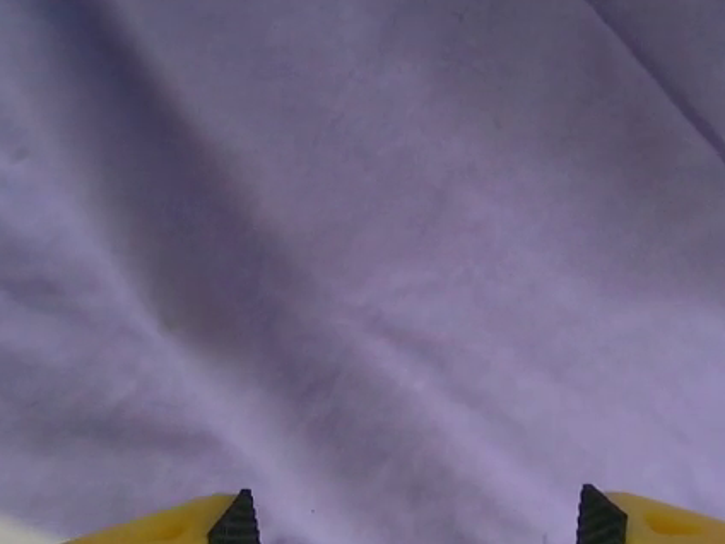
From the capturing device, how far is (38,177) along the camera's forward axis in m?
0.113

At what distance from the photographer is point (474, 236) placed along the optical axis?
11.1 centimetres

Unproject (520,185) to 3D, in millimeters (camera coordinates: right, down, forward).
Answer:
(25, -14, 105)

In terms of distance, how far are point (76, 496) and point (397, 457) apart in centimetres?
7.6

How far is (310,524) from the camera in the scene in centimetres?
15.5

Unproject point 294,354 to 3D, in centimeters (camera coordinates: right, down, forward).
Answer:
(-1.3, 1.6, 12.8)

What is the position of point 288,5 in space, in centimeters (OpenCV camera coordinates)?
(-1.0, -3.7, 9.4)

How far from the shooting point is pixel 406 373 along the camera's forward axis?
12.8cm

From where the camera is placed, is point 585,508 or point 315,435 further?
point 315,435

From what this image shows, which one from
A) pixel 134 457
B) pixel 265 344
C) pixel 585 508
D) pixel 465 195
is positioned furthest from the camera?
pixel 134 457

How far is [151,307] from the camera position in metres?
0.125

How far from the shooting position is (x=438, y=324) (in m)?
0.121

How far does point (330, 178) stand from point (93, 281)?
0.160 ft

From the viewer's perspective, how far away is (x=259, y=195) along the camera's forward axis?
0.111m

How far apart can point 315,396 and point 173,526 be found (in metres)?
0.053

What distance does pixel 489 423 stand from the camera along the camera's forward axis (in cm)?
13.3

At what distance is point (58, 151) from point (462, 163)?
0.064 meters

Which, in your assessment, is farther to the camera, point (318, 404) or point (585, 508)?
point (318, 404)

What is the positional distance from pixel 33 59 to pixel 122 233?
3.0 centimetres

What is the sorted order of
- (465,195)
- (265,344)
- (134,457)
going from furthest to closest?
(134,457) > (265,344) > (465,195)

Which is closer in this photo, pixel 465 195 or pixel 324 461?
pixel 465 195

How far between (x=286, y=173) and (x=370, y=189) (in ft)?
0.044

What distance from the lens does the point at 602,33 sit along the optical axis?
0.092 meters
